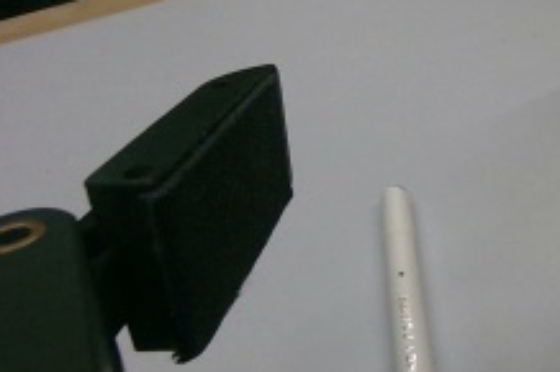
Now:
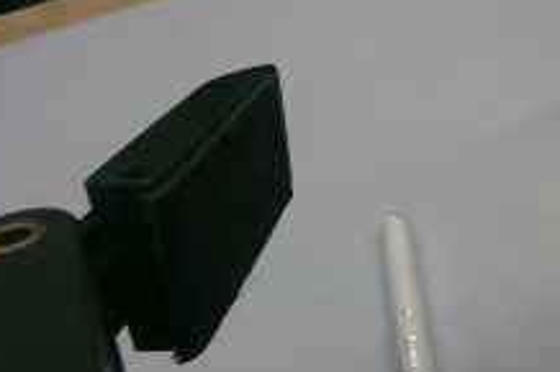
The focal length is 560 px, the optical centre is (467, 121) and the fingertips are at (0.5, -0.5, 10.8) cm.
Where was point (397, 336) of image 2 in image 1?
[391, 300]
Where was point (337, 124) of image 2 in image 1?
[344, 110]
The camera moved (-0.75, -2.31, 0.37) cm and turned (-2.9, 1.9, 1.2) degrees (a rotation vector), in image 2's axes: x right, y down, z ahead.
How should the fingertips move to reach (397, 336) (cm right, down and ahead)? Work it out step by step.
In image 1: (391, 300)
Lens distortion: small
Without the rotation = (391, 300) rotated by (2.9, -1.9, -1.2) degrees = (377, 272)
Shift in y = 272 - 336 = -64 px
Pixels from centre = 272 - 121 = 151 px
Depth = (focal length × move down - pixels from centre × move ahead) / shift = (560 × (-2.31) - 151 × 0.37) / (-64) = (-1293.6 - 55.87) / (-64) = -1349.47 / (-64) = 21.1 cm
Right of the camera = (x - centre x) × depth / focal length = (397 - 467) × 21.1 / 560 = -2.6 cm
Down from the camera = (y - centre y) × depth / focal length = (336 - 121) × 21.1 / 560 = 8.1 cm
From the fingertips = (right, down, depth) - fingertips = (-2.6, 8.1, 21.1) - (0.5, -0.5, 10.8) = (-3.1, 8.6, 10.3) cm
Between the fingers? no
